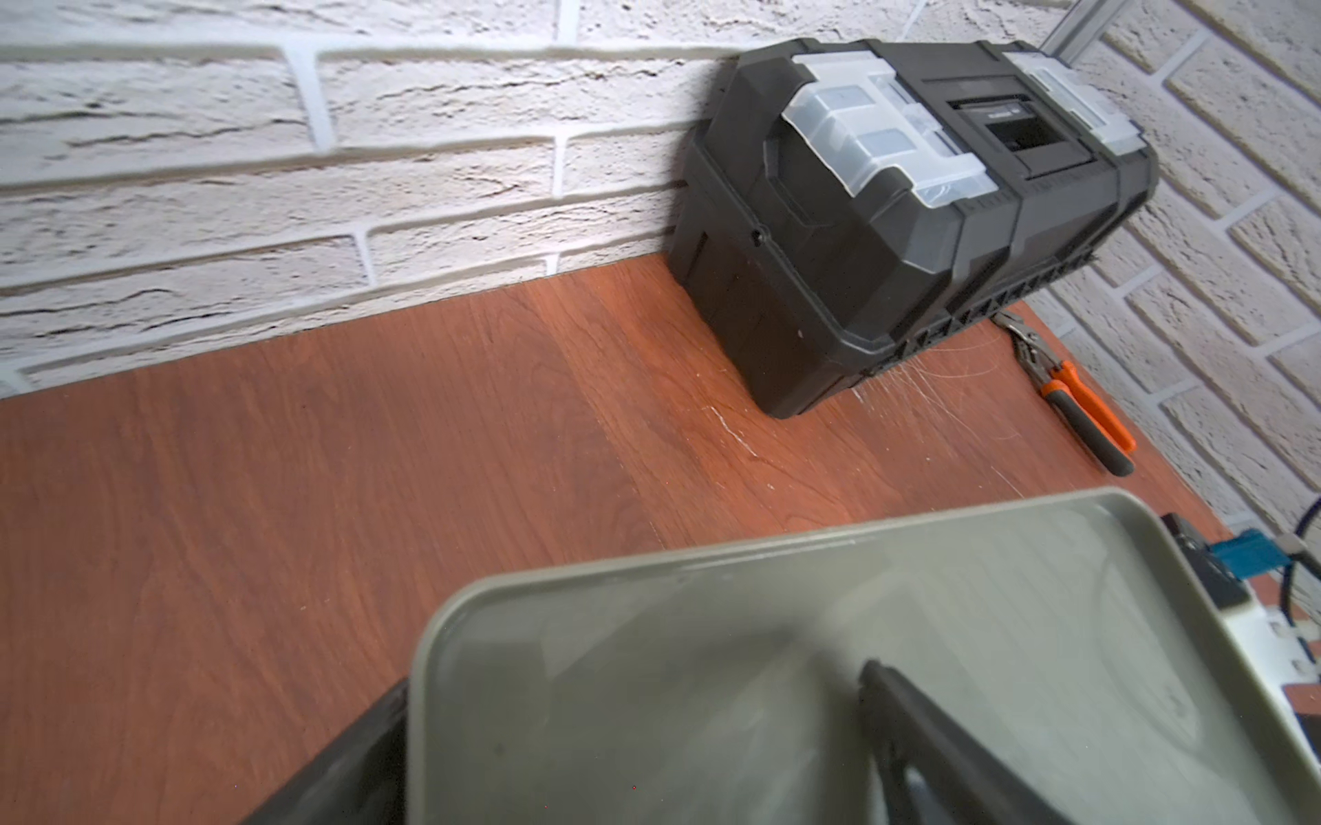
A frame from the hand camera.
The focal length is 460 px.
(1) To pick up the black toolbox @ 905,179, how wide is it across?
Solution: ~21.3 cm
